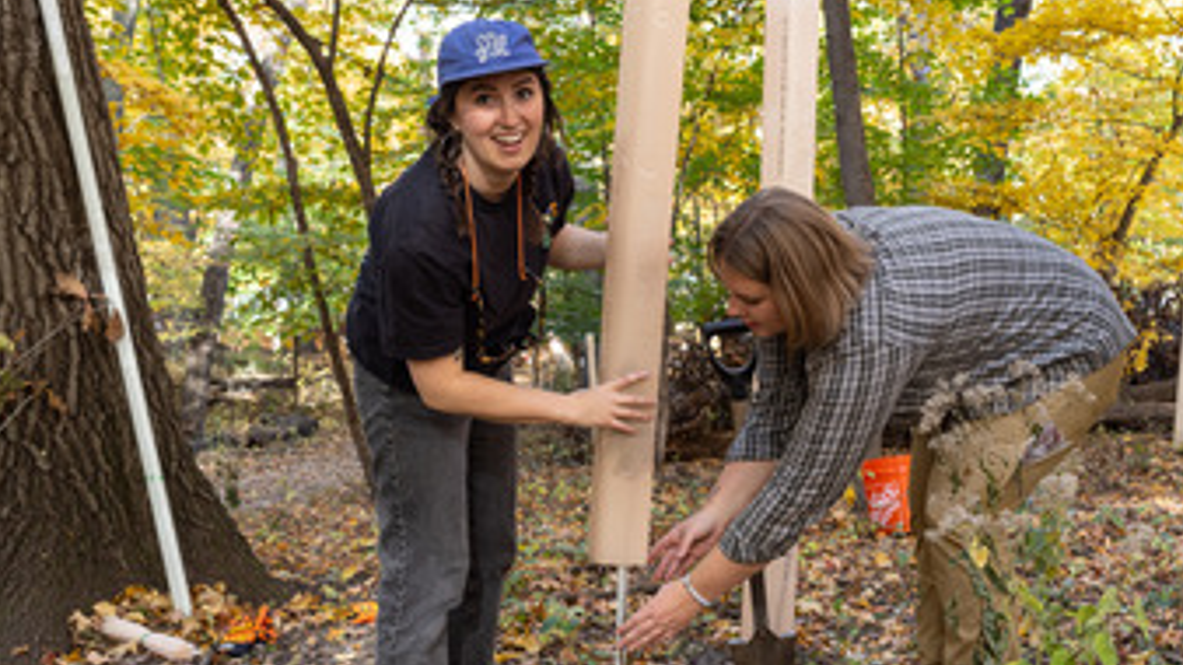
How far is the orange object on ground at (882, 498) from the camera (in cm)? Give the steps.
Endpoints: (885, 454), (885, 534)
True size ≈ 25.0 cm
Size in pixels = 534 − 454 = 80 px
Focal length ≈ 1130 px
Depth = focal length × true size ÷ size in pixels = 1130 × 25.0 ÷ 80 = 353.1 cm
